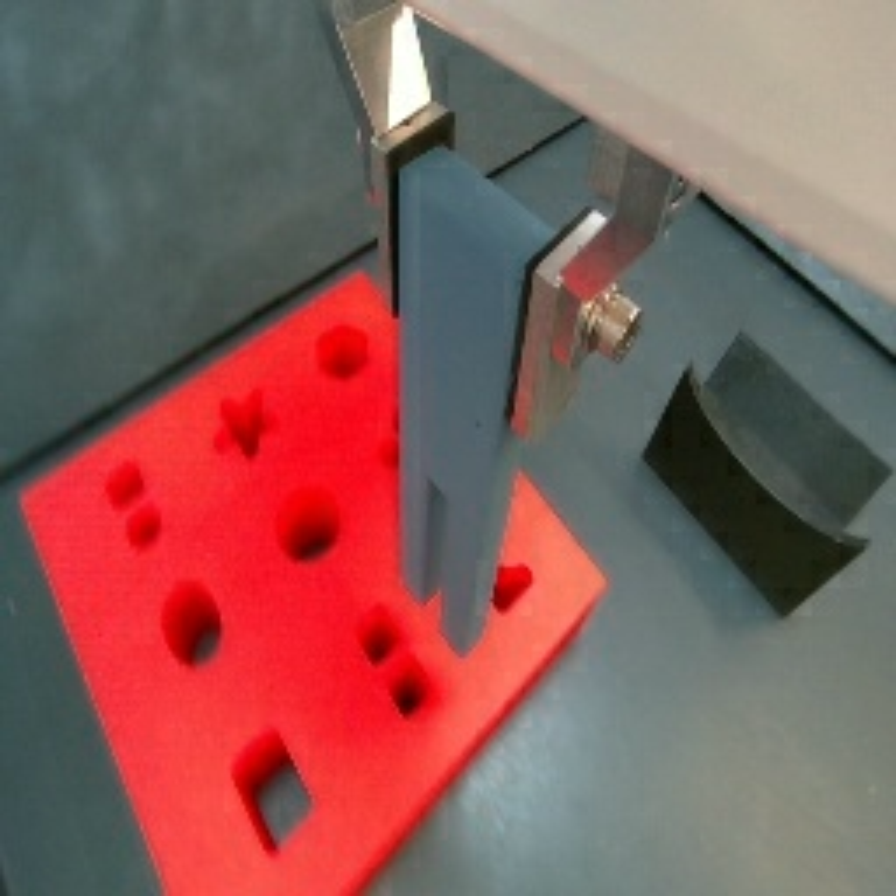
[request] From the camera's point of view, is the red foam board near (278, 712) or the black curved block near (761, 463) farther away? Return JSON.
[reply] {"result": "black curved block"}
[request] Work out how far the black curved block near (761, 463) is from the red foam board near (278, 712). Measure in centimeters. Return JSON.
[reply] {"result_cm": 34.6}
